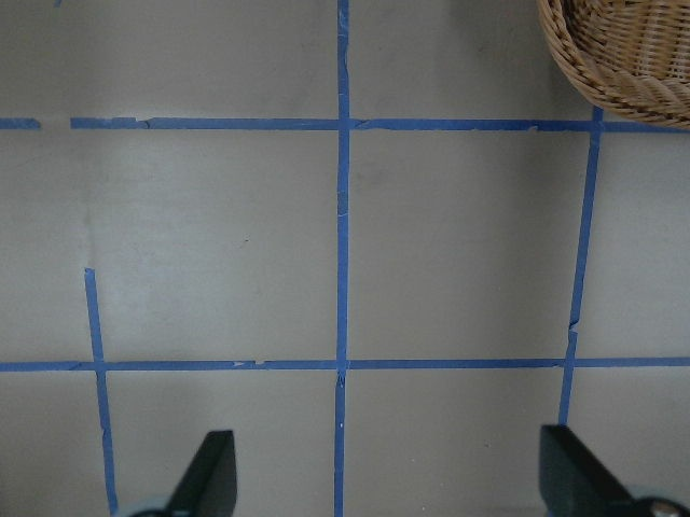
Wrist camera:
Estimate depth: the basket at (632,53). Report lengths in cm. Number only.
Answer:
44.2
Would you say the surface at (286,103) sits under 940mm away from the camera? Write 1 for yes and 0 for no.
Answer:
1
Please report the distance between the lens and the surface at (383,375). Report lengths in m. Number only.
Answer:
0.519
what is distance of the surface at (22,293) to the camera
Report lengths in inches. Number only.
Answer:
19.3
